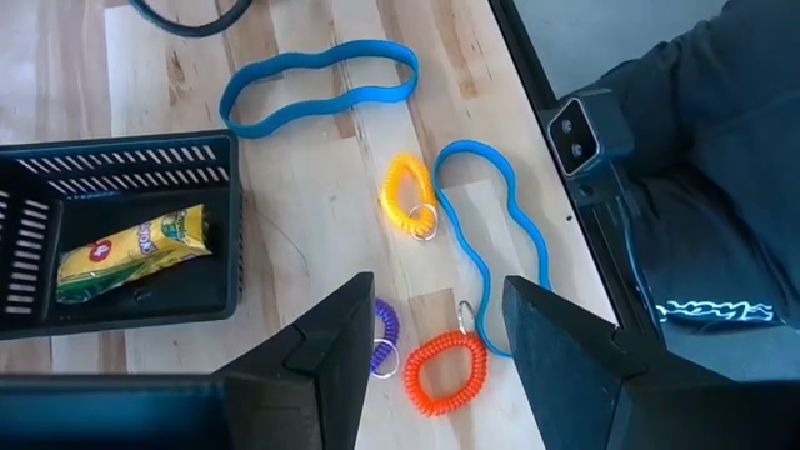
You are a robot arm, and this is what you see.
From the current fingertip position, the purple coil is reached by moving 22mm left, 85mm down and 131mm forward.
Relative to my fingers, the yellow packet is on my left.
The horizontal offset in the image from the tool tip to the black basket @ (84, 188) is 226mm left.
Counting only the direction the gripper points, the yellow packet is ahead of the jaw tips by 126mm.
Looking down the gripper's axis, the fingertips are behind the black basket by 166mm.
